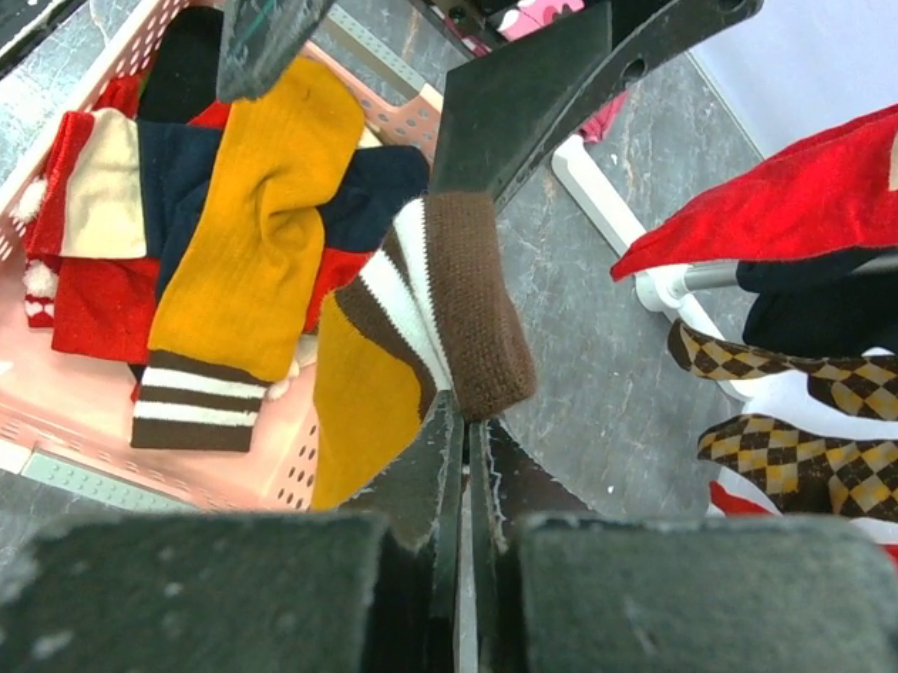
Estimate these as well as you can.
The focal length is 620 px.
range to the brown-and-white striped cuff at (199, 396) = 364mm
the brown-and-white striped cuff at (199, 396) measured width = 68mm
